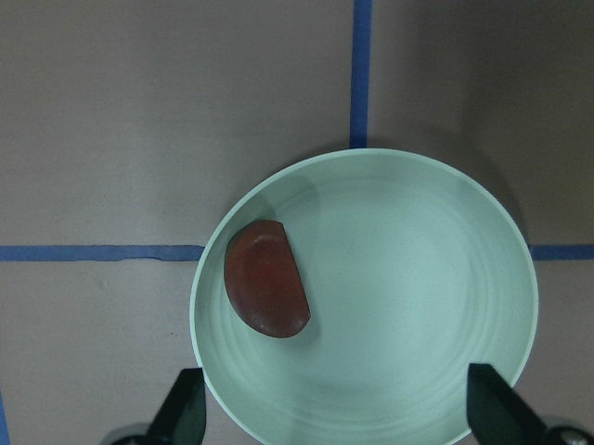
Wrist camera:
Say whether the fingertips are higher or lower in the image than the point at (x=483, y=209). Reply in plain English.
The fingertips are lower in the image.
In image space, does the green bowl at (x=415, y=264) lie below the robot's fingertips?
No.
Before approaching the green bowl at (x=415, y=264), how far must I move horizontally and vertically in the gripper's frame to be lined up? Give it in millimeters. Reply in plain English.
Shift 57 millimeters to the right and 22 millimeters up.
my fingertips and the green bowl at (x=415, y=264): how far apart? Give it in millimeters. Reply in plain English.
Close to 119 millimeters.
